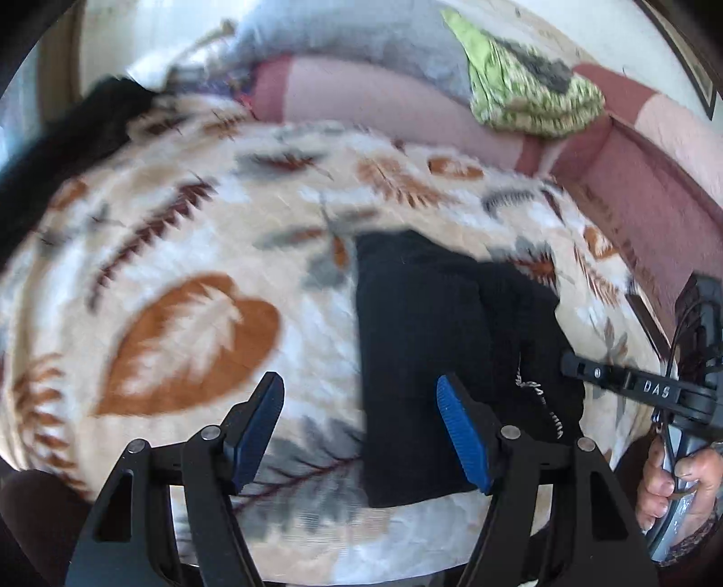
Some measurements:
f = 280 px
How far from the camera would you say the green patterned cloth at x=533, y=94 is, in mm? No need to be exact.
391
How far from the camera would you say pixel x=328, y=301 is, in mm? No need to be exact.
219
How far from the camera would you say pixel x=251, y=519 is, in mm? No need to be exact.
114
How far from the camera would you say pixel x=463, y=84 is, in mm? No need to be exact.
456
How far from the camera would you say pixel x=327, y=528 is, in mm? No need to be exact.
120
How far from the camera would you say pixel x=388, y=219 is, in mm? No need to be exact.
312
